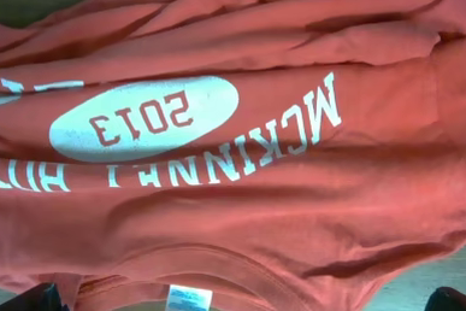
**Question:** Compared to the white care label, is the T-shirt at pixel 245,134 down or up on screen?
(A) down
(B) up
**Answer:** B

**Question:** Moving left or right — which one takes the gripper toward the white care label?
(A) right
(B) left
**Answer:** B

